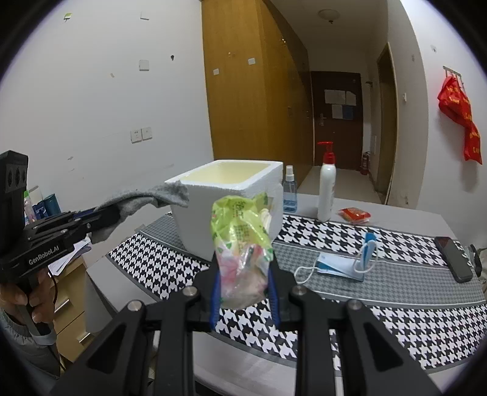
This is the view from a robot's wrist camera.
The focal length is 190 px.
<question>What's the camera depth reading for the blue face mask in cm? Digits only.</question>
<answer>28</answer>
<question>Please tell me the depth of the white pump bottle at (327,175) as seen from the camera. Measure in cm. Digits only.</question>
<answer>40</answer>
